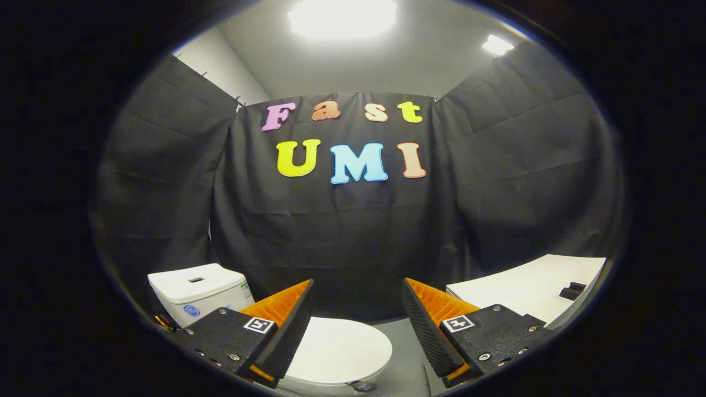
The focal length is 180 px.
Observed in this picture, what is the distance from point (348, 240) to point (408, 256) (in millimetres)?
412

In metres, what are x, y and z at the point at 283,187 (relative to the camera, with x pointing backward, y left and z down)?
(-1.104, 0.491, -0.139)

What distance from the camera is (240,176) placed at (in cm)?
105.3

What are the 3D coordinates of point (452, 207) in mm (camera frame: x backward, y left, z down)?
(-1121, -638, 14)

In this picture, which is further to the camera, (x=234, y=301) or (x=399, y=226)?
(x=399, y=226)

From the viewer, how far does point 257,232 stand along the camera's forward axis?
40.76 inches

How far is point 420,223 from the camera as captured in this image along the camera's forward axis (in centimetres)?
115.1

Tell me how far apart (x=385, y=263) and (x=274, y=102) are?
1712 mm

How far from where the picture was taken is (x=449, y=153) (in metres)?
1.18

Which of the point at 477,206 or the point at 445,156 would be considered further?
the point at 445,156

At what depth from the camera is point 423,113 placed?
4.255 feet

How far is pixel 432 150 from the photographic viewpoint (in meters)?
1.23

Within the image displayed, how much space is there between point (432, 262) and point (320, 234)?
794 millimetres

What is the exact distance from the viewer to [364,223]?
43.89 inches

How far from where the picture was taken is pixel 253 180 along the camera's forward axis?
3.541ft

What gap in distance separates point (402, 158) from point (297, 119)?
2.875 ft

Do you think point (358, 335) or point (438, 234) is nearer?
point (358, 335)
